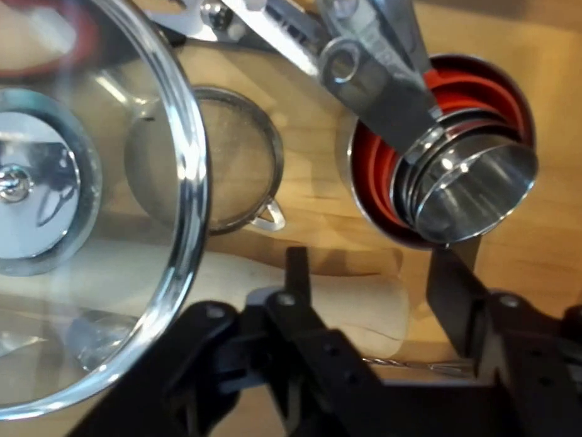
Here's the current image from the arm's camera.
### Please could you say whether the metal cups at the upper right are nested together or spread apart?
Nested together

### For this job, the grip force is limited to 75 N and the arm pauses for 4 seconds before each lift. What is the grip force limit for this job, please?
75 N

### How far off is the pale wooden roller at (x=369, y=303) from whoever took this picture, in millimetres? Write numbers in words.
two hundred thirty-two millimetres

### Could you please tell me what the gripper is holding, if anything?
Nothing that can be seen

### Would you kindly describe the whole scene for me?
Several kitchen items lie on a light wooden surface, seen from above. A clear glass lid with a metal rim is on the left, near a small round mesh strainer and a pale wooden object, and a stack of metal cups, some with red inside, is at the upper right. Black gripper parts reach in from the bottom.

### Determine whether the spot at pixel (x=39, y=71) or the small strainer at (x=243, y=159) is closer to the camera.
the spot at pixel (x=39, y=71)

